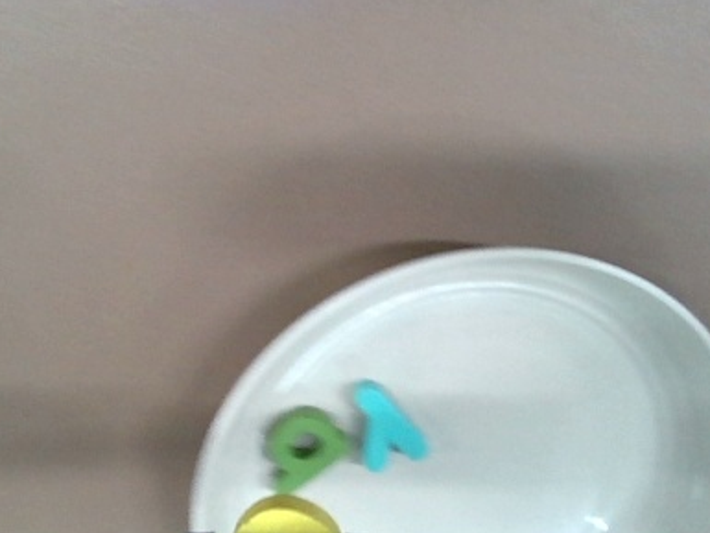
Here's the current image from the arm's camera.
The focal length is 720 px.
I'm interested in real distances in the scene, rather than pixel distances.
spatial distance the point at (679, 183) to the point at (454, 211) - 7.8 cm.
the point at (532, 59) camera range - 23.1 cm.
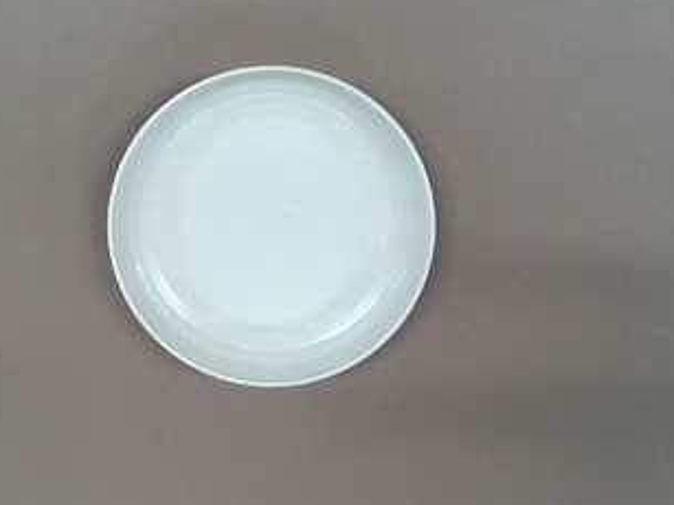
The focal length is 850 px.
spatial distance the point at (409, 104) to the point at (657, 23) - 15.3 cm.
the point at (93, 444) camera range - 56.7 cm.
